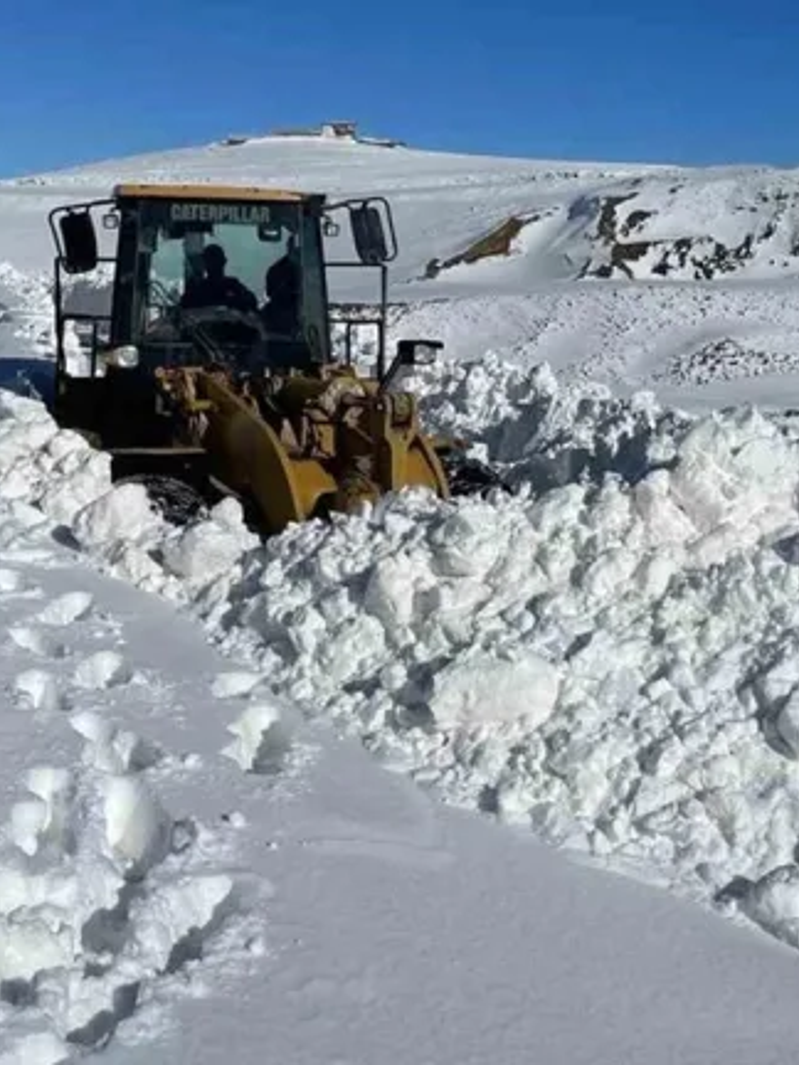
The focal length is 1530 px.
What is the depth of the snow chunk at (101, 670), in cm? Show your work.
Edges: (74, 669), (122, 669)
Actual size: about 17.5 cm
Size in pixels = 122 - 74 = 48 px
Distance = focal length * actual size / size in pixels = 1530 * 17.5 / 48 = 557.8 cm
